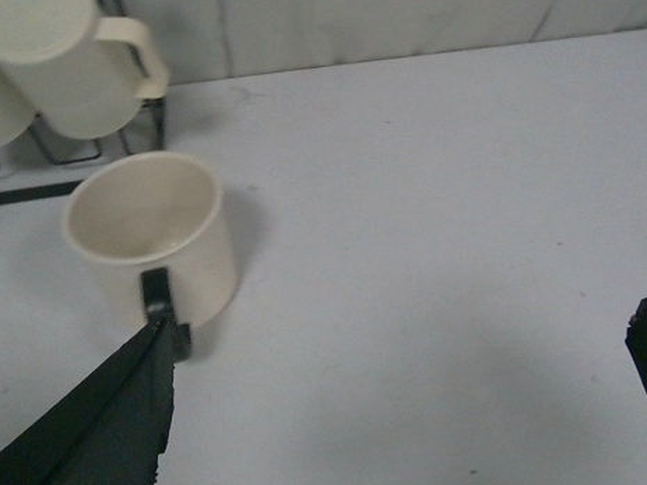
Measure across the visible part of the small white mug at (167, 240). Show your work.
Real size ≈ 8.3 cm
Endpoints: (80, 255), (227, 230)
Apparent size = √((227 − 80)² + (255 − 230)²) = 149 px
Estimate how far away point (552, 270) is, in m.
0.403
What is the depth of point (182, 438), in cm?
32.0
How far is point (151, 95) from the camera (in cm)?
42.8
